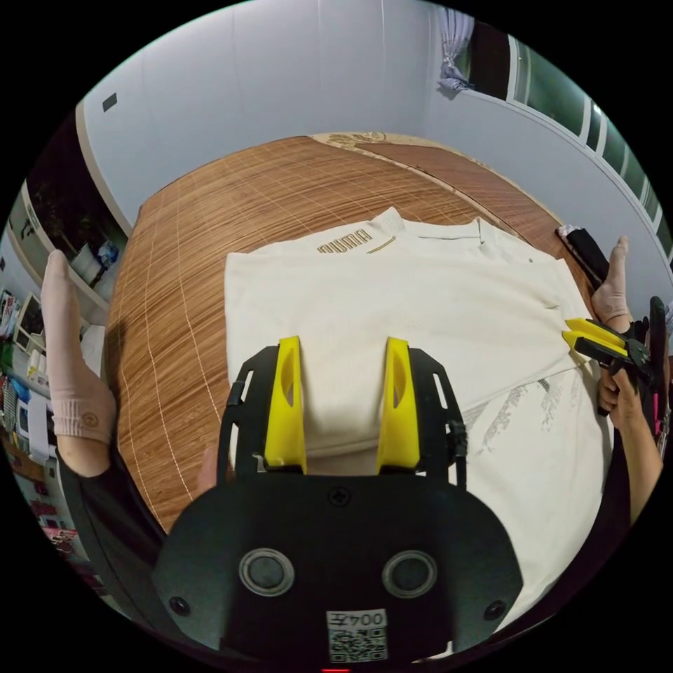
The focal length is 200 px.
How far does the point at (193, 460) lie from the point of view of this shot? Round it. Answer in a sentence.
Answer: The photo places the point at (193, 460) at a depth of 6 inches.
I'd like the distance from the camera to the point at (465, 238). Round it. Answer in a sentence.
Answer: In camera coordinates, the point at (465, 238) has a depth of 11 inches.
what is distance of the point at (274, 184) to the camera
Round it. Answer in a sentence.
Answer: The point at (274, 184) lies at roughly 15 inches from the camera.
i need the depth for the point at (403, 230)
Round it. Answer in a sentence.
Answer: Relative to the camera, the point at (403, 230) sits at a depth of 11 inches.
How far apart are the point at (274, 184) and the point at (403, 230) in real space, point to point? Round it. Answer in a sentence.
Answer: The point at (403, 230) lies at a distance from the point at (274, 184) of about 14 inches.
